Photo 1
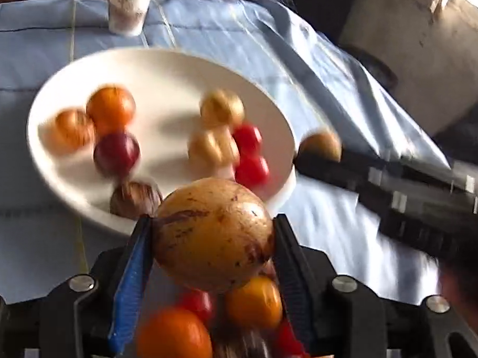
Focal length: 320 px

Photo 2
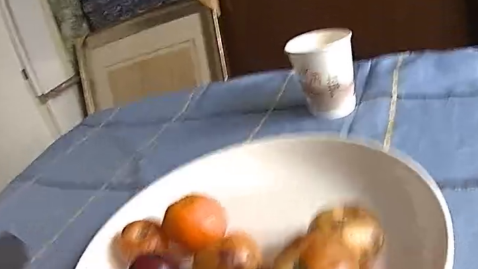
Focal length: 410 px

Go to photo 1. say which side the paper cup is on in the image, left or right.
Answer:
left
